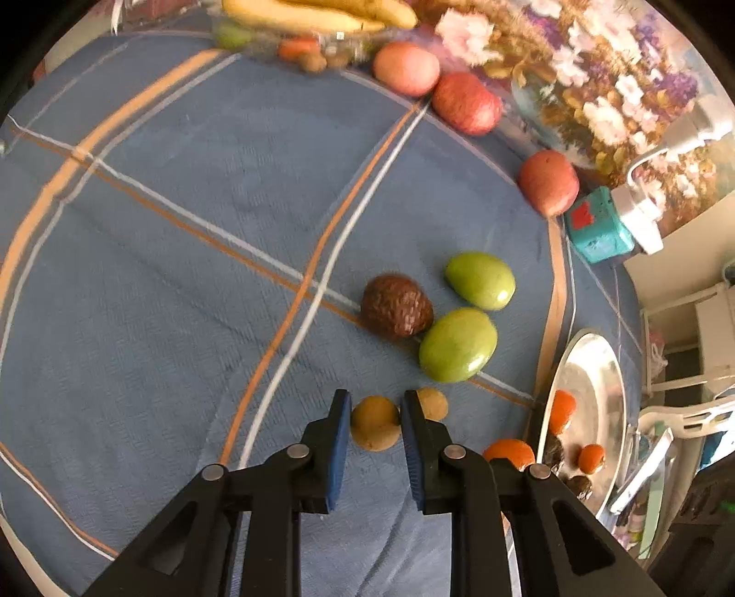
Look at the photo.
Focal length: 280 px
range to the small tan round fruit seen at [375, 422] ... 4.7 inches
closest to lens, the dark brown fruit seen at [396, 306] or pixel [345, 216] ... the dark brown fruit seen at [396, 306]
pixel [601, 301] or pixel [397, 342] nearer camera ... pixel [397, 342]
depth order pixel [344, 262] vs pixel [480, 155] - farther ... pixel [480, 155]
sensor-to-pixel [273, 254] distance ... 5.8 inches
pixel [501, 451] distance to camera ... 5.3 inches
